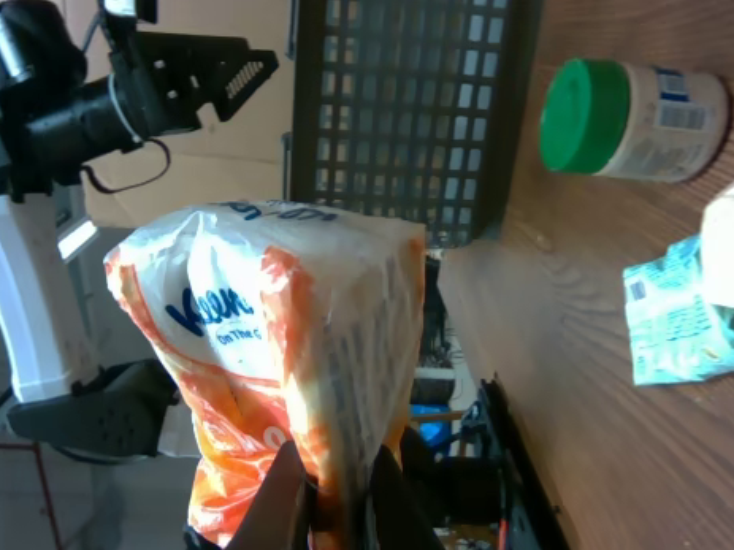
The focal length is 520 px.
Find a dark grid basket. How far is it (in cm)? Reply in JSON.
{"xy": [411, 62], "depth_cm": 56.9}
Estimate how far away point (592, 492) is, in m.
0.399
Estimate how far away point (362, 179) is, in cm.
62.0
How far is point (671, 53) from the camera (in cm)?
34.4
